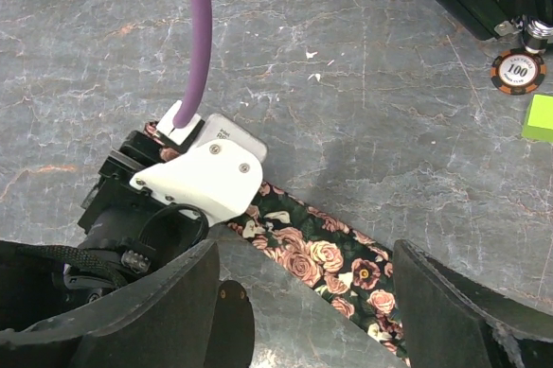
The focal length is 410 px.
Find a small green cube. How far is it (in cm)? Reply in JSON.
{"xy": [549, 108], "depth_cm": 28.7}
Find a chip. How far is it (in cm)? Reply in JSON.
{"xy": [519, 67], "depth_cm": 32.1}
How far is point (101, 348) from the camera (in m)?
0.065
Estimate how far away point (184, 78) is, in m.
0.419
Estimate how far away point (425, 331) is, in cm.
10.7
